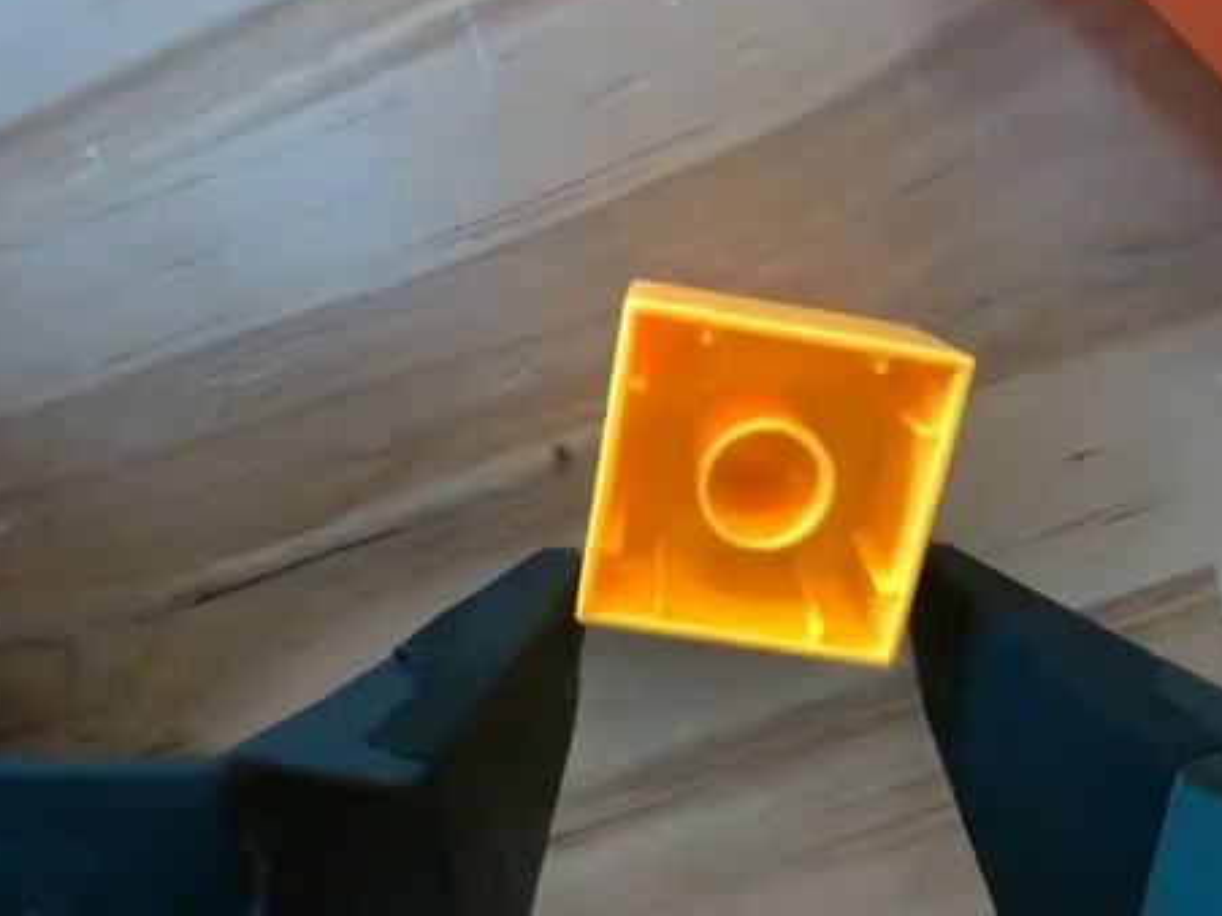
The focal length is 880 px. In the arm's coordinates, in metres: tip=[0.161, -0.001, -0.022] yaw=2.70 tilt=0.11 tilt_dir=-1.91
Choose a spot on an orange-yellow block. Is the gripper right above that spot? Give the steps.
Orange-yellow block: pixel (768, 483)
Spot straight below the gripper: (759, 590)
Offset right in the image ≈ -0.001 m
Offset up in the image ≈ 0.019 m
Image right, in the arm's axes = (cos(yaw), sin(yaw)) = (cos(2.70), sin(2.70)) = (-0.904, 0.427)
Image up, in the arm's axes = (-sin(yaw), cos(yaw)) = (-0.427, -0.904)
Move = offset right × image right + offset up × image up = -0.001 × (-0.904, 0.427) + 0.019 × (-0.427, -0.904) = (-0.007, -0.018) m
Target = tip + move = (0.161, -0.001) + (-0.007, -0.018) = (0.154, -0.019) m
Distance to move = √((-0.007)² + (-0.018)²) = 0.019 m
Lined up (within 0.02 m)? 0.019 < 0.02, so yes
